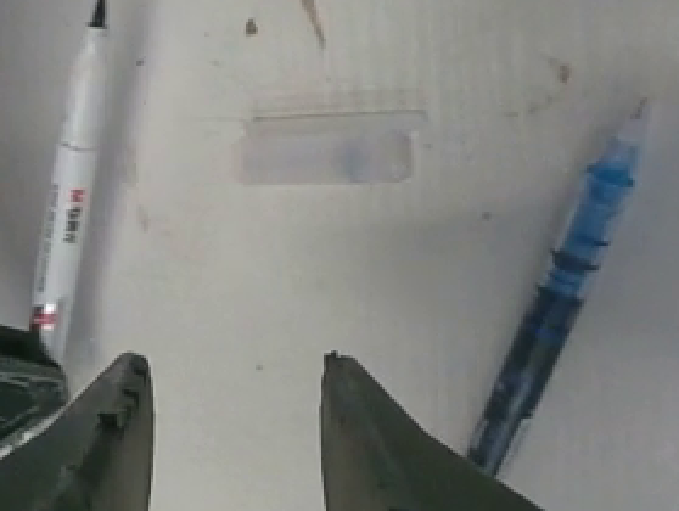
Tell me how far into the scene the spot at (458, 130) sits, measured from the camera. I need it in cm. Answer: Close to 19.7 centimeters.
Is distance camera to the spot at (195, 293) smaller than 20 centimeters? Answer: No
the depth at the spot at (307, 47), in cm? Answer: That's 21.0 centimeters.
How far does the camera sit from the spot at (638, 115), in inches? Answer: About 7.0 inches from the camera.
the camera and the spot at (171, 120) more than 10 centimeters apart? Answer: Yes
